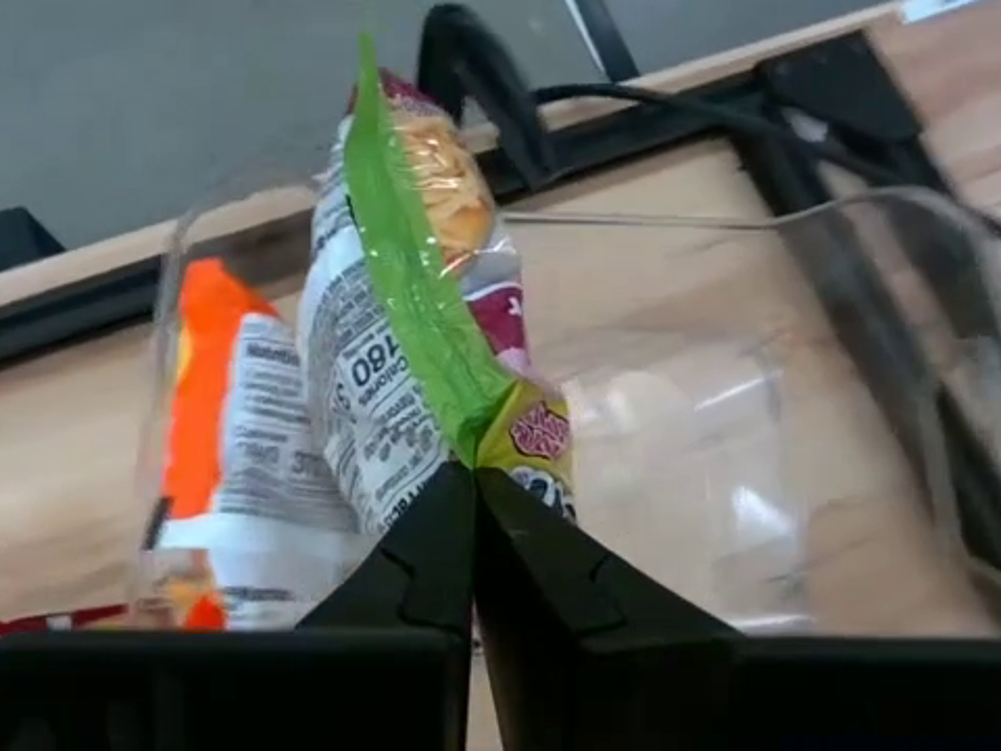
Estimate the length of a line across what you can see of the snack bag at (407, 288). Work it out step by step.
True size ≈ 4.4 cm
Opposite edges: (301, 308), (520, 267)
Apparent size = √((520 - 301)² + (308 - 267)²) = 223 px
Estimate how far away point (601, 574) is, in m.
0.07
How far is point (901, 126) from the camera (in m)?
0.32
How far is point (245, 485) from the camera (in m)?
0.17
